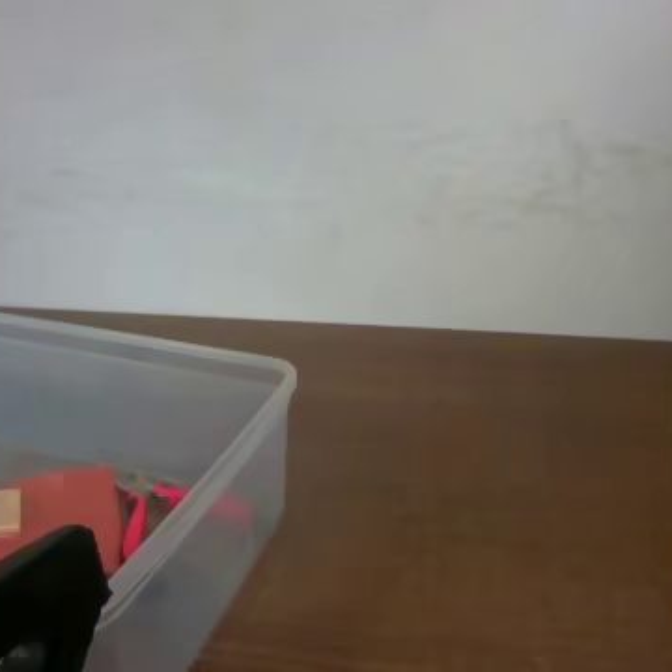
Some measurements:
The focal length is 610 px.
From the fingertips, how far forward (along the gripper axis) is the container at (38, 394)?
27.2 centimetres.
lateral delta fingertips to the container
Left by 23.2 centimetres.
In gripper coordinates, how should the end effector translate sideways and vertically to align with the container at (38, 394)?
Left by 23.2 centimetres / down by 13.1 centimetres.
